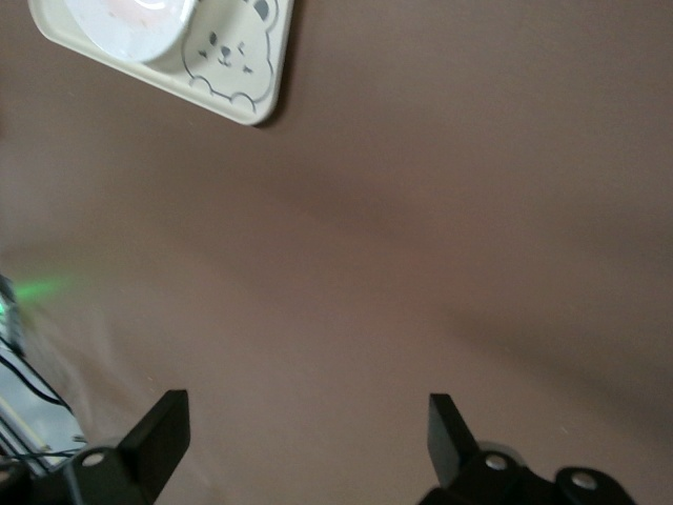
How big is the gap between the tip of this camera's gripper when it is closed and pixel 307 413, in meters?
0.332

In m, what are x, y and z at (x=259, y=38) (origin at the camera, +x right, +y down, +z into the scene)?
(-0.068, -0.184, 0.345)

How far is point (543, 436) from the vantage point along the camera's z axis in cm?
32.7

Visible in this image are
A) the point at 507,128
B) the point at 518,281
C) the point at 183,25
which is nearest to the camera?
the point at 507,128

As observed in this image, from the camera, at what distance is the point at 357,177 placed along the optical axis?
34.3 centimetres

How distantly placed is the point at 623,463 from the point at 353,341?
232mm

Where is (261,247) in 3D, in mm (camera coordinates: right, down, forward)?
(-81, -7, 426)

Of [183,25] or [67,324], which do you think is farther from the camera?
[67,324]

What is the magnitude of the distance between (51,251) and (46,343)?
259 millimetres

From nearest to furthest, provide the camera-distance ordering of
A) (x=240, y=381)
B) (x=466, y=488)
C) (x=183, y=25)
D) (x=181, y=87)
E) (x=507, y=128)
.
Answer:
(x=466, y=488)
(x=507, y=128)
(x=183, y=25)
(x=181, y=87)
(x=240, y=381)

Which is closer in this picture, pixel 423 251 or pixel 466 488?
pixel 466 488

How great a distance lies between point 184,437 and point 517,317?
0.252m

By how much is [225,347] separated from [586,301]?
1.314ft

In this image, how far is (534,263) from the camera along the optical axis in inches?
11.41

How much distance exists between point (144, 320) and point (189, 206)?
0.231 meters

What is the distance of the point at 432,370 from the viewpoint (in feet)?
1.191

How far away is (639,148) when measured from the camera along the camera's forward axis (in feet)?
0.783

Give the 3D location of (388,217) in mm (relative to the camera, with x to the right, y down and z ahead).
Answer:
(41, -31, 338)

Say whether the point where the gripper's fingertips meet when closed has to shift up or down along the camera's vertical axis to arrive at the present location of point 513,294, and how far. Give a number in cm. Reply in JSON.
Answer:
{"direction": "up", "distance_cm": 3.0}

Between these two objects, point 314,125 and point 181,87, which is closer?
point 314,125

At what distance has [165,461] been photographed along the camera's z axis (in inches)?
5.11

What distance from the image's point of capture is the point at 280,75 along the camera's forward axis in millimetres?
341

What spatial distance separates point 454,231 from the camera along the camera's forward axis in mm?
313

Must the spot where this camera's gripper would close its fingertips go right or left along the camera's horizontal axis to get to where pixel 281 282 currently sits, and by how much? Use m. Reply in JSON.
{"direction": "left", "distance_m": 0.050}

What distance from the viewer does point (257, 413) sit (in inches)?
20.57

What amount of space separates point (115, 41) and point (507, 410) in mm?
538

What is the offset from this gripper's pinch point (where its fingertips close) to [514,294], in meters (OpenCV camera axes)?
(0.142, -0.030, 0.140)
